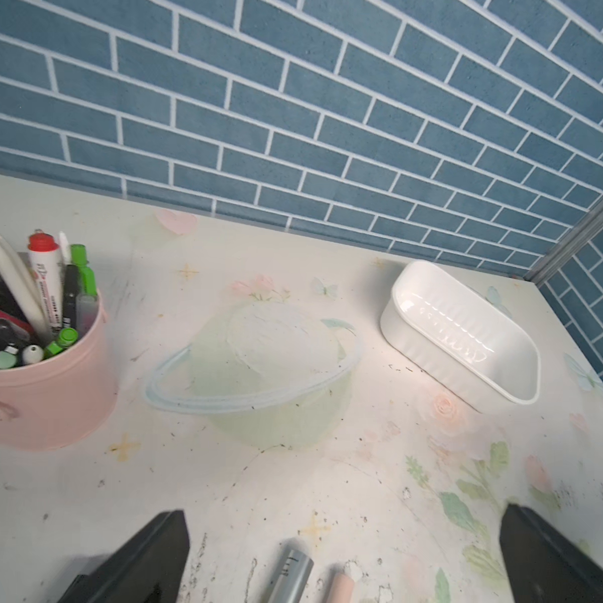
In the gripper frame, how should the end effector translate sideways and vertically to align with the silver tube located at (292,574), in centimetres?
4.2 centimetres left; 21.3 centimetres down

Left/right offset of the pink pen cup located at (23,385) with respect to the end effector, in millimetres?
200 millimetres left

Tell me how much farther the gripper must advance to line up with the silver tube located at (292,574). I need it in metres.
0.101 metres

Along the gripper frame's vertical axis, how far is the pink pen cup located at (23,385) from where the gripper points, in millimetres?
40 millimetres down

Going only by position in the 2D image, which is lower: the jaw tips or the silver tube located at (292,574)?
the silver tube located at (292,574)

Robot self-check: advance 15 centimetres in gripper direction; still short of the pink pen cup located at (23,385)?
nope

